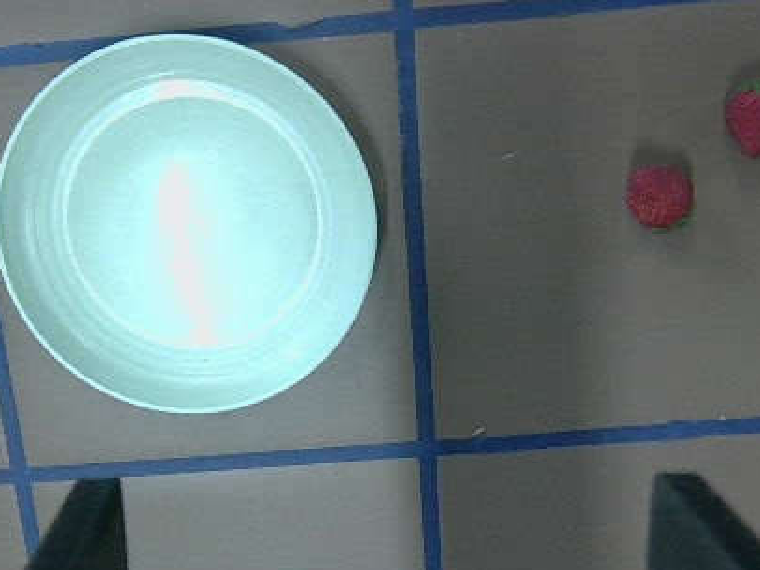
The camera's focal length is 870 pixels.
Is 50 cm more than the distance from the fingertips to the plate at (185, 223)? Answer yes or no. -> Yes
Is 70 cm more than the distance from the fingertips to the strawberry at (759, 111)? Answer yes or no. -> Yes
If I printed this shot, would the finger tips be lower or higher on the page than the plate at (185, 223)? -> Lower
